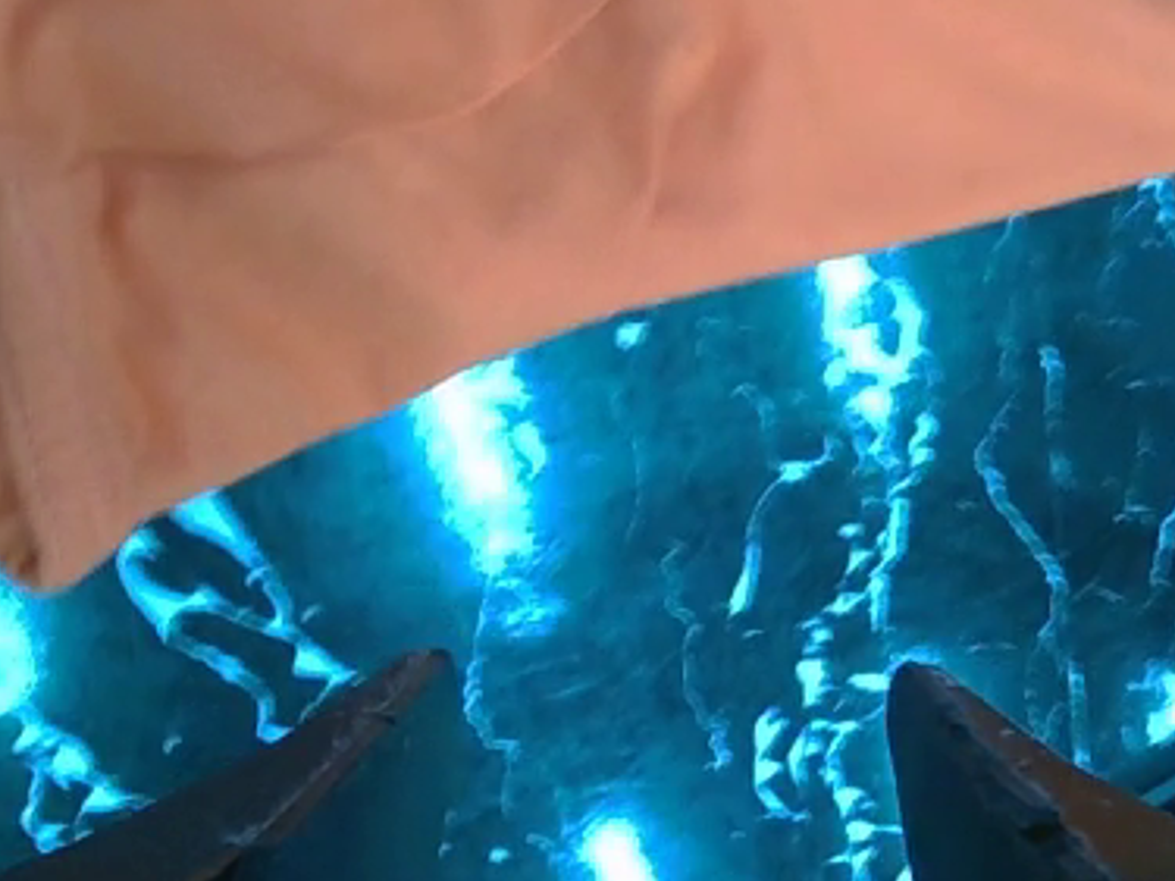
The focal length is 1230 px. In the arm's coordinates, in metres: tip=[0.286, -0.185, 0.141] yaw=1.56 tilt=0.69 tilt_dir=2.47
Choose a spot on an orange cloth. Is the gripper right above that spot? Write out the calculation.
Orange cloth: pixel (249, 95)
Going straight down, the gripper lands at: (405, 429)
Error right in the picture ≈ -0.027 m
Error up in the picture ≈ 0.066 m
Picture right, in the arm's axes = (cos(yaw), sin(yaw)) = (cos(1.56), sin(1.56)) = (0.011, 1.000)
Picture up, in the arm's axes = (-sin(yaw), cos(yaw)) = (-1.000, 0.011)
Move = error right · picture right + error up · picture up = -0.027 · (0.011, 1.000) + 0.066 · (-1.000, 0.011) = (-0.066, -0.026) m
Goal = tip + move = (0.286, -0.185) + (-0.066, -0.026) = (0.220, -0.211) m
Length of the move = √((-0.066)² + (-0.026)²) = 0.071 m
Lined up (within 0.02 m)? 0.071 ≥ 0.02, so no
